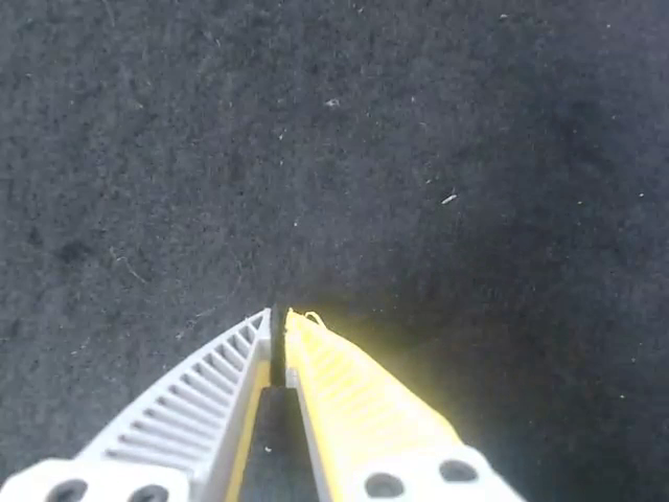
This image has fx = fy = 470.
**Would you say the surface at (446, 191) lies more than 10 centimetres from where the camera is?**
yes

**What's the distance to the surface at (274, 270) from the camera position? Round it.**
I'd say 15 centimetres.

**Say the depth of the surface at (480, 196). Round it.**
About 15 centimetres.

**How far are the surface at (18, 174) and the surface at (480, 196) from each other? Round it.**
It comes to 15 centimetres.

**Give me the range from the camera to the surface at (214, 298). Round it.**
It's 15 centimetres away.

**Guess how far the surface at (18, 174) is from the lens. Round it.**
15 centimetres.

